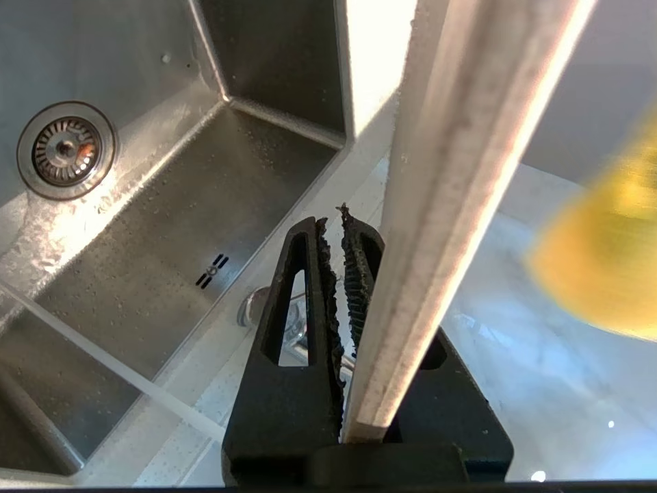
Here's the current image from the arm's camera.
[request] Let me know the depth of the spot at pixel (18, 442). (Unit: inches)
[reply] 15.1
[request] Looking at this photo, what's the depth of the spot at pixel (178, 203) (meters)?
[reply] 0.569
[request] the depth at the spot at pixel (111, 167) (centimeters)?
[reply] 53.3
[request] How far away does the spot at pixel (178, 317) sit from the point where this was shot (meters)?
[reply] 0.494
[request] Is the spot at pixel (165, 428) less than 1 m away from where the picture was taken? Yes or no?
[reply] yes
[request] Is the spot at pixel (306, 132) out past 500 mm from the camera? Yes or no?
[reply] yes
